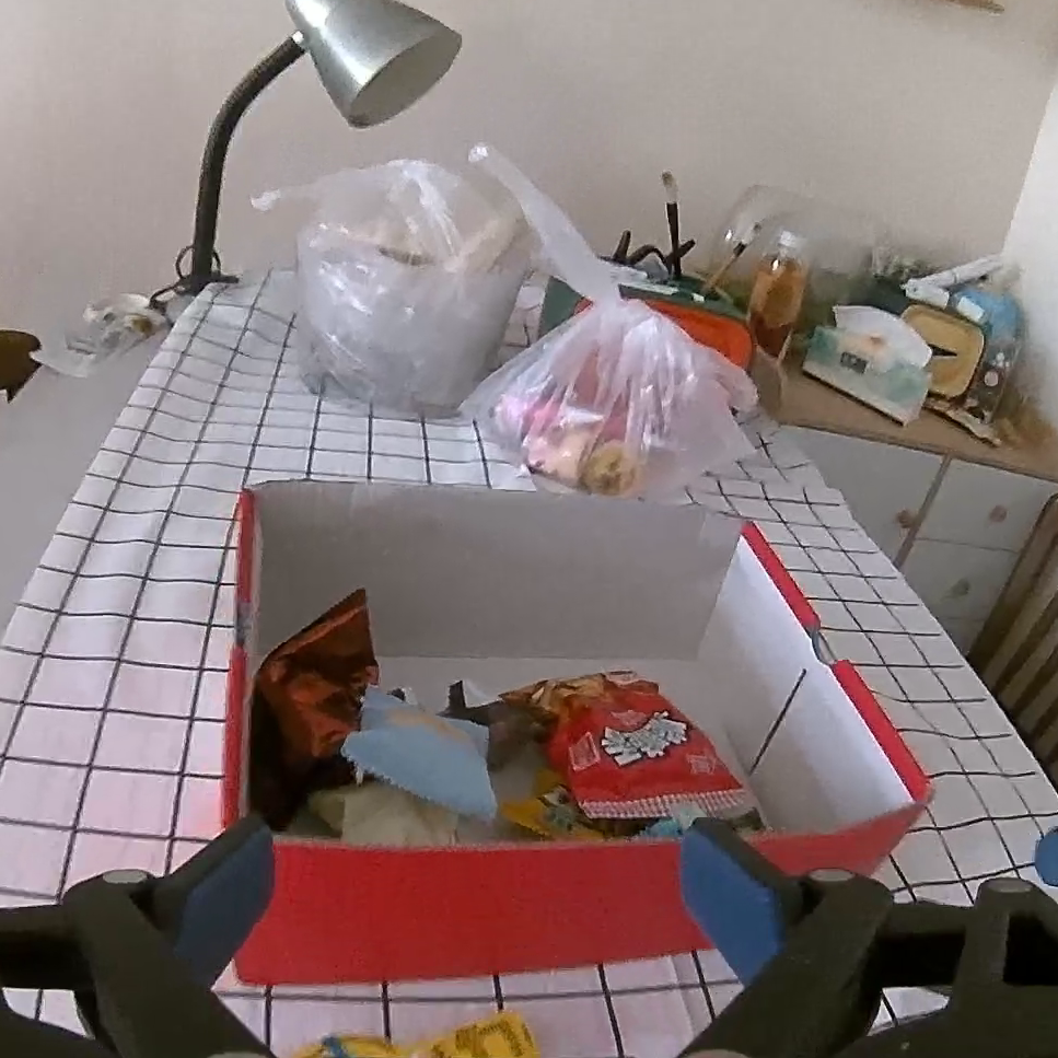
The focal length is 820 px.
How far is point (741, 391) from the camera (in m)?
0.672
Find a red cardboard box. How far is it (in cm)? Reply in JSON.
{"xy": [467, 920], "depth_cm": 27.5}
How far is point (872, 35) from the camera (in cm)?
83.2
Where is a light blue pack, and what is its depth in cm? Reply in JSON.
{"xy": [429, 756], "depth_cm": 30.0}
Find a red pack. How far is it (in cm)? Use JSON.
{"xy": [642, 756], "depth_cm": 37.2}
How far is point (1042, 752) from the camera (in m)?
1.003
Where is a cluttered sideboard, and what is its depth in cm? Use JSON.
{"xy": [927, 433], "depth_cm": 94.4}
